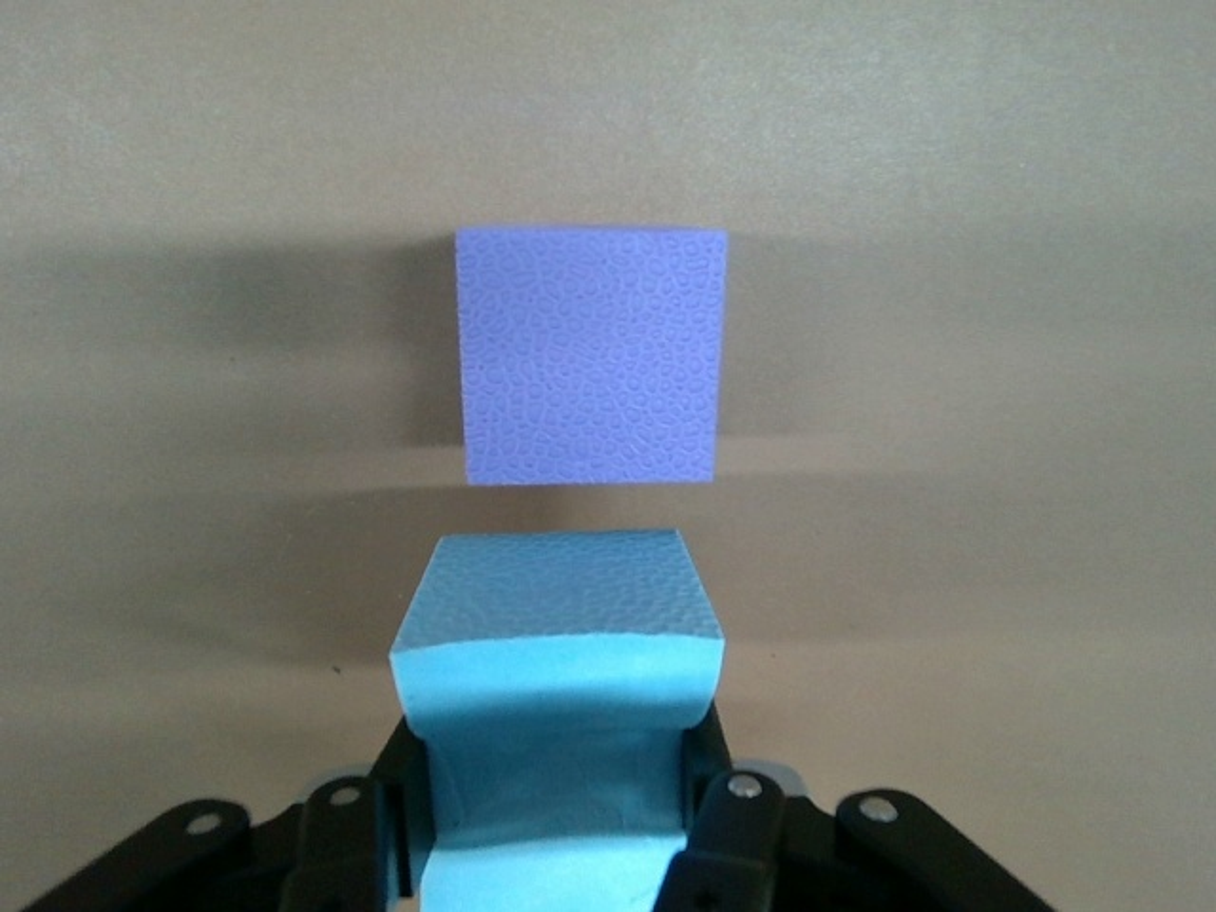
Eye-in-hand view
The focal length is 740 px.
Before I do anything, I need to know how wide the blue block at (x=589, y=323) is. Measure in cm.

5.6

